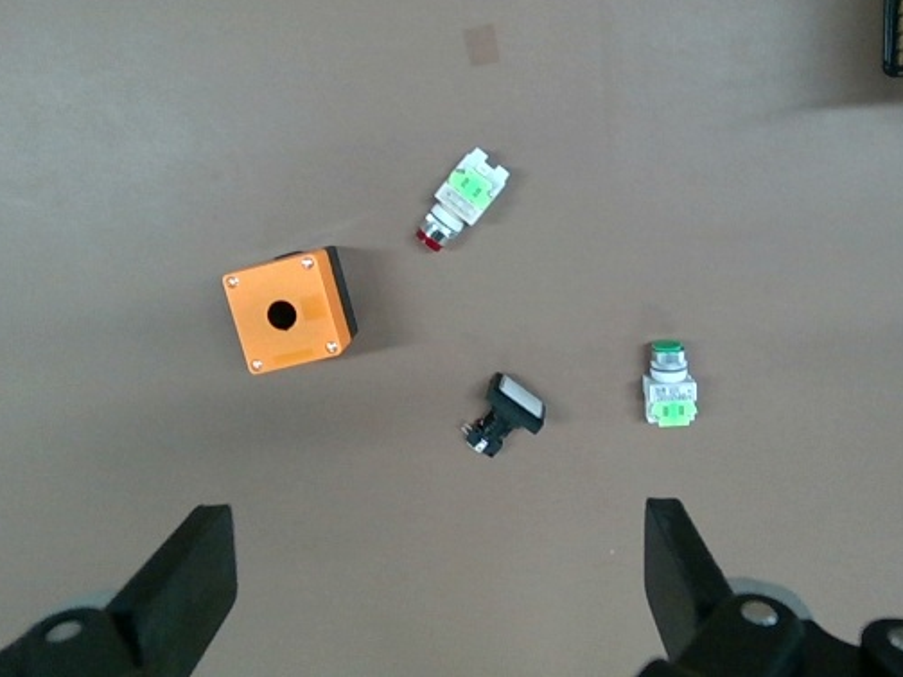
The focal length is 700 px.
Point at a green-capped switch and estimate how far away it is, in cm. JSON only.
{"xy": [668, 383], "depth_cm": 54.1}
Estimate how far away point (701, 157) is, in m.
0.545
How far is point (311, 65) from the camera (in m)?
0.542
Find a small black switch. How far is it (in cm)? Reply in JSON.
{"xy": [507, 413], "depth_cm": 54.4}
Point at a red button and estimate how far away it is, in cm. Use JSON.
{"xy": [460, 198], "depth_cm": 52.7}
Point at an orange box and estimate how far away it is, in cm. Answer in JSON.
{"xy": [288, 311], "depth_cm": 51.4}
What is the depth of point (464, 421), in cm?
57.7
